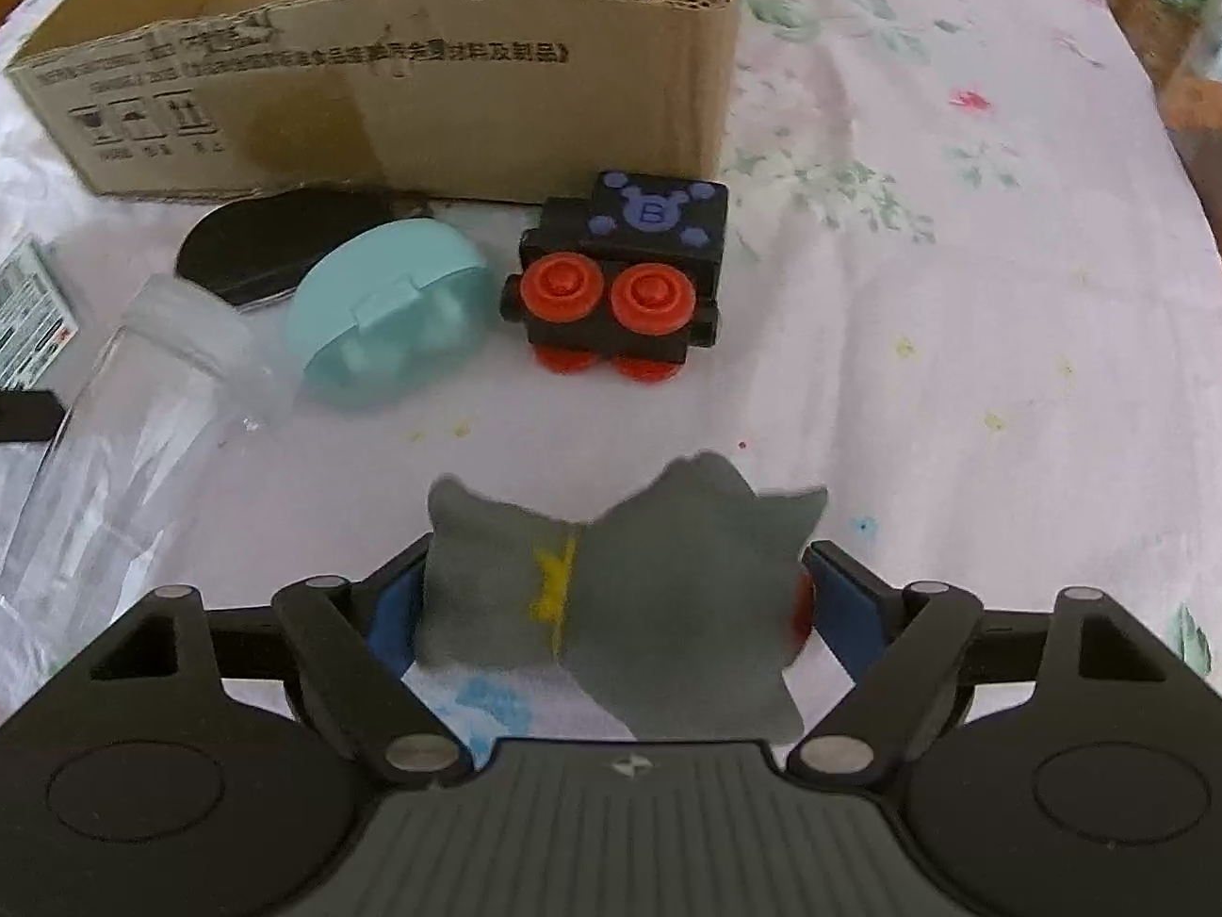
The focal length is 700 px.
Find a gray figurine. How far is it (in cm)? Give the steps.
Pixel: (673, 606)
Opposite edges: (426, 571), (810, 608)
Span in the image = sqrt((810 - 426)**2 + (608 - 571)**2) = 386 px
Actual span ~ 6.8 cm
Distance = focal length * actual span / span in the image = 700 * 6.8 / 386 = 12.3 cm
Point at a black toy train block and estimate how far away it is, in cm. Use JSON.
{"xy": [620, 266], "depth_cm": 16.7}
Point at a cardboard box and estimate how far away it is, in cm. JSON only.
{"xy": [233, 57], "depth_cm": 15.5}
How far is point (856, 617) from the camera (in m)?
0.10
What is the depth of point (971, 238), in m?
0.20
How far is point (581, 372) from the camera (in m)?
0.18
